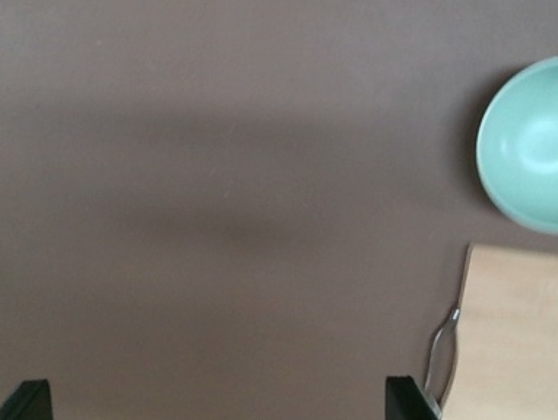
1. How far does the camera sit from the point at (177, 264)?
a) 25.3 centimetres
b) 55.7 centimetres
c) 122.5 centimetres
b
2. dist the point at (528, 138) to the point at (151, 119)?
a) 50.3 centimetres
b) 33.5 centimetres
b
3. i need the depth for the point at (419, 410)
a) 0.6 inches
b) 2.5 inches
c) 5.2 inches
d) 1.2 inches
c
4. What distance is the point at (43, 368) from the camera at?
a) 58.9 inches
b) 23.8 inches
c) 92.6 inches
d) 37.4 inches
b
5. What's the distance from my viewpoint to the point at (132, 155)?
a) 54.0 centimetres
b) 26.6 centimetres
a
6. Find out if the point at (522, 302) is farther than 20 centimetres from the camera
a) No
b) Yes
b
